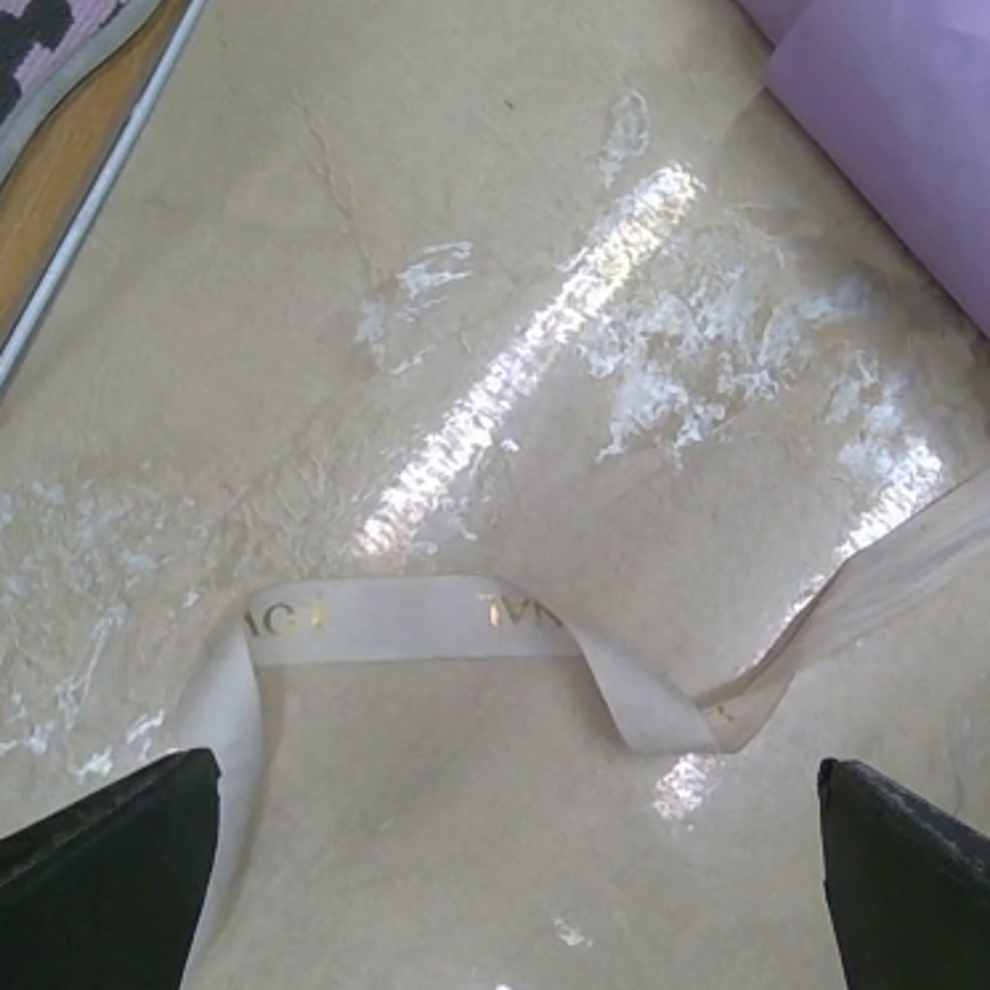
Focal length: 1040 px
Q1. Ignoring left-right and up-down, how far ahead of the fingers along the tool axis is the cream ribbon at <452, 617>?
1) 12.5 centimetres
2) 6.2 centimetres
A1. 1)

Q2. what's the side-to-side gap from the fingers to the cream ribbon at <452, 617>
1) right by 2.7 centimetres
2) left by 2.7 centimetres
A2. 2)

